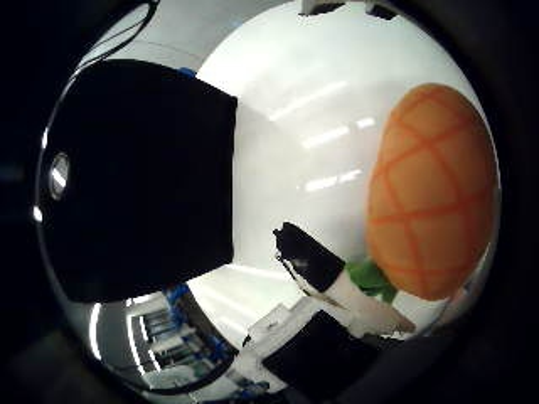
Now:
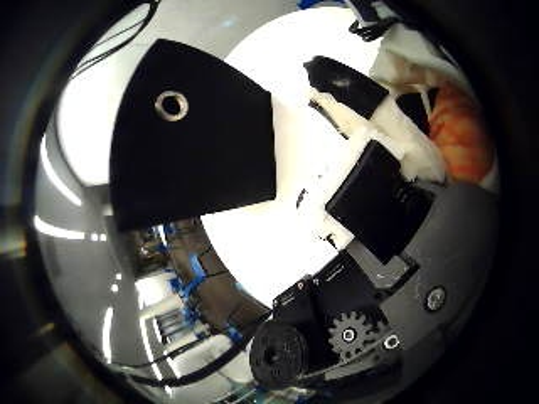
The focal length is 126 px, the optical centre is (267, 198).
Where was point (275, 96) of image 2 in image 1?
[242, 105]
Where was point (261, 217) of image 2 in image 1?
[220, 276]
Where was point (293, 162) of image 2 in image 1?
[254, 224]
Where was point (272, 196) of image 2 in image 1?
[224, 263]
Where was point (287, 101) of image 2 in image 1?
[256, 113]
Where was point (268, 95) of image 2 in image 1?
[230, 103]
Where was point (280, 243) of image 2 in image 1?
[240, 310]
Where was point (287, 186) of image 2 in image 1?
[245, 254]
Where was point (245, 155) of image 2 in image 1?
[162, 222]
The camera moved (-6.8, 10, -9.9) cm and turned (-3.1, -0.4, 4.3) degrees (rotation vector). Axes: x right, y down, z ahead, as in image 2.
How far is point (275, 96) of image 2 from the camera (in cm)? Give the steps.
Same point in image 1: (242, 105)
Lens distortion: too large to triangulate
Estimated depth ≈ 25.8 cm
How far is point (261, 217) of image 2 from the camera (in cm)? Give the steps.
Same point in image 1: (220, 276)
Lens distortion: too large to triangulate
Estimated depth ≈ 32.9 cm
